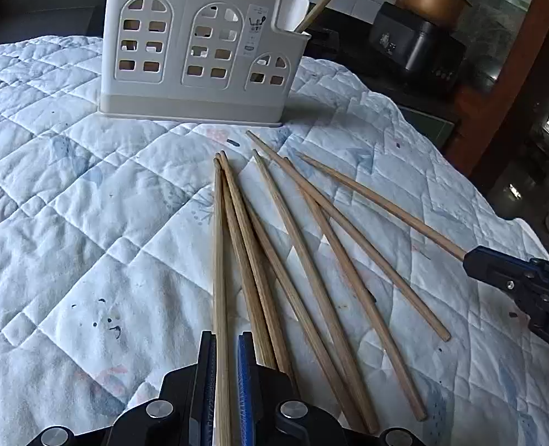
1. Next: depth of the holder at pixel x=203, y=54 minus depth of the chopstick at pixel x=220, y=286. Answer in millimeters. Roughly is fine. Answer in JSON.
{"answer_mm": 93}
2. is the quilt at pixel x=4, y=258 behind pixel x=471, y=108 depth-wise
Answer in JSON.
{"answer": false}
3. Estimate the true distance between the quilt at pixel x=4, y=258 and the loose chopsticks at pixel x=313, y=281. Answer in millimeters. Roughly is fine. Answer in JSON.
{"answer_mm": 190}
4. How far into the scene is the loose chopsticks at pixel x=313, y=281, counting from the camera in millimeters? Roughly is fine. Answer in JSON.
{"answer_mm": 210}
